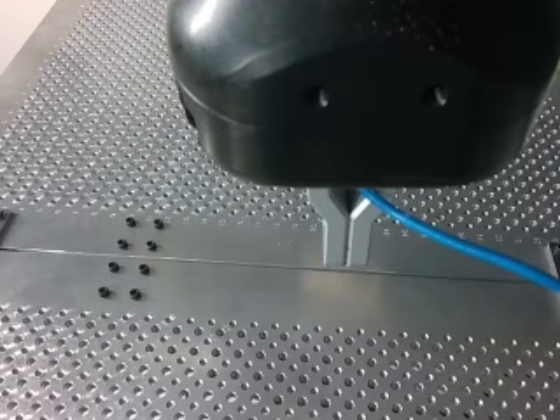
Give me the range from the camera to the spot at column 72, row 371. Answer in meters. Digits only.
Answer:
0.470
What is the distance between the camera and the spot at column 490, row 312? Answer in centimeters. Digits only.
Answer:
50.1
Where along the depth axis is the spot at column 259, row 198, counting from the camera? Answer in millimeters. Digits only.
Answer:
606
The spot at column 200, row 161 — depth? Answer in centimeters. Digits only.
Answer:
65.0
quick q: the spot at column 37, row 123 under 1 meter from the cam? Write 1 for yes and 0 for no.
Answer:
1
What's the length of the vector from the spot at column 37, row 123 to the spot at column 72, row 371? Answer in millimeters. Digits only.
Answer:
365
